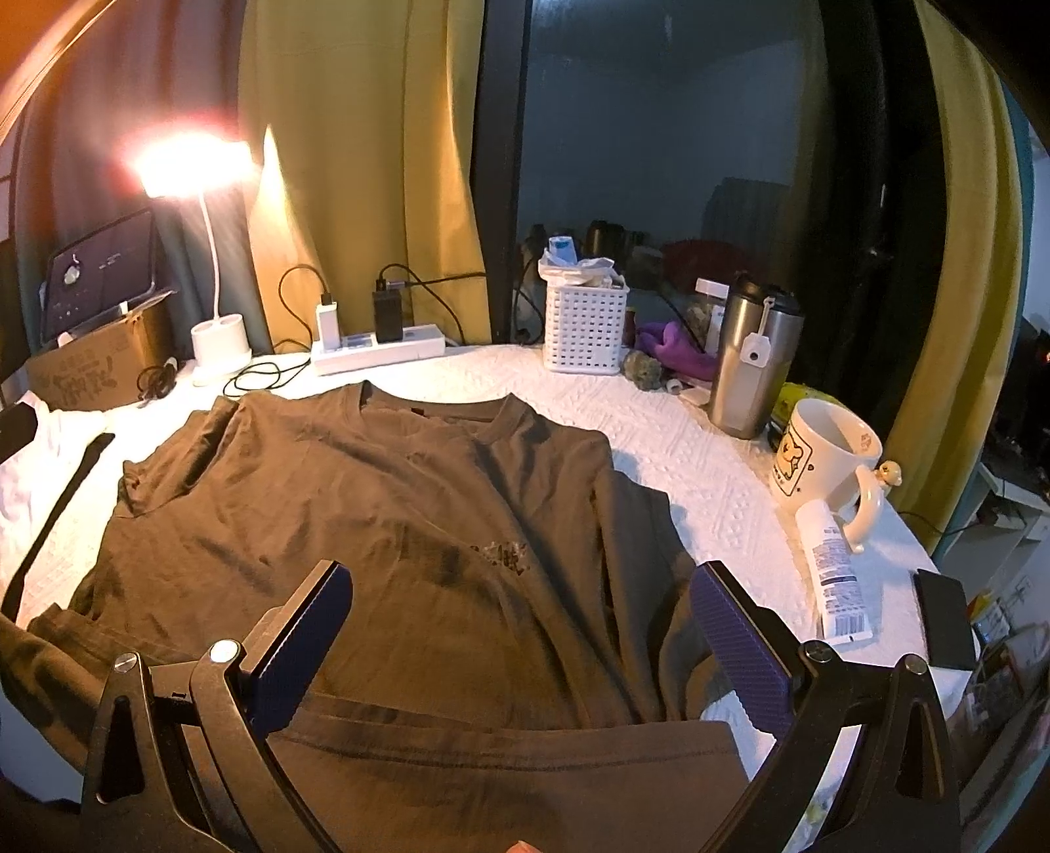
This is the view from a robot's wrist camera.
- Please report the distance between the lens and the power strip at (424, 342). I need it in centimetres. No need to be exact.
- The distance from the camera to the power strip at (424, 342) is 53 centimetres.
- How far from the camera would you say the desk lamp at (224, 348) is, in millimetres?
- Relative to the camera, the desk lamp at (224, 348) sits at a depth of 482 millimetres.
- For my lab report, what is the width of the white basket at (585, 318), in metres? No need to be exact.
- In reality, the white basket at (585, 318) is 0.10 metres wide.
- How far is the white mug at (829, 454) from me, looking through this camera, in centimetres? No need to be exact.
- The estimated depth of the white mug at (829, 454) from the camera is 26 centimetres.
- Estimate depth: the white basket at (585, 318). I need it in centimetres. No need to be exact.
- Looking through the camera, the white basket at (585, 318) is about 47 centimetres away.
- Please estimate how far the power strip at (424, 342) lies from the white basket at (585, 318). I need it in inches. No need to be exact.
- The power strip at (424, 342) and the white basket at (585, 318) sit about 9 inches from each other.
